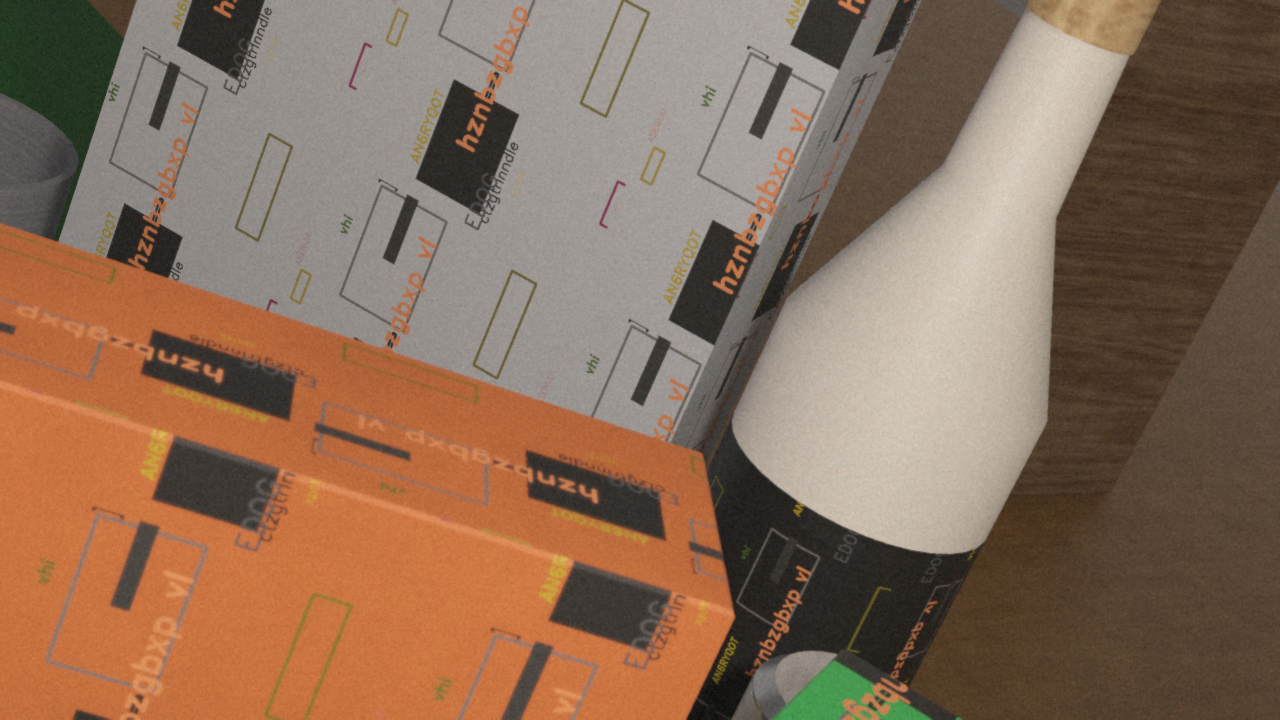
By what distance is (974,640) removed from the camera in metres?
2.79

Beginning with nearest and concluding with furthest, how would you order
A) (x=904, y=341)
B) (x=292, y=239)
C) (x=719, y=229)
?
(x=904, y=341) → (x=719, y=229) → (x=292, y=239)

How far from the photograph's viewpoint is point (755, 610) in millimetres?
626

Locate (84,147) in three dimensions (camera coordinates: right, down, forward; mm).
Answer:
(-238, -91, 1021)

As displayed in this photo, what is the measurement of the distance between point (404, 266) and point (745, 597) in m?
0.14

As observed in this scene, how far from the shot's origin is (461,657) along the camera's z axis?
40.7cm

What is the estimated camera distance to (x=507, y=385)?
674 mm

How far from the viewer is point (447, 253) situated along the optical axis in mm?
672

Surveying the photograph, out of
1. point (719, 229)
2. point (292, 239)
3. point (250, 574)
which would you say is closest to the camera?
point (250, 574)

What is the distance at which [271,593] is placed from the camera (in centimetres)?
39.9

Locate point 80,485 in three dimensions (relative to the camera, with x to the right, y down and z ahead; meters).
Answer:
(-0.091, 0.020, 0.388)

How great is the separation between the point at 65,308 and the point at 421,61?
26.4 cm

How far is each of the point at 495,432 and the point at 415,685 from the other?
50 mm

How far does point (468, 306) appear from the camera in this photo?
67.3 centimetres

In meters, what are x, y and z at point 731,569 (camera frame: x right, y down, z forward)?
(0.024, 0.055, 0.629)

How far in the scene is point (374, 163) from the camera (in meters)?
0.67

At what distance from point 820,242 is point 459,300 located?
3.21 metres

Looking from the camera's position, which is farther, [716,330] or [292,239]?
[292,239]

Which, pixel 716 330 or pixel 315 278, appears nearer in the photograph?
pixel 716 330

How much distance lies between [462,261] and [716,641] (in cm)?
27.9

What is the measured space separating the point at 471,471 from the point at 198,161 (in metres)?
0.31

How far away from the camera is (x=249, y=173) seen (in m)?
0.69
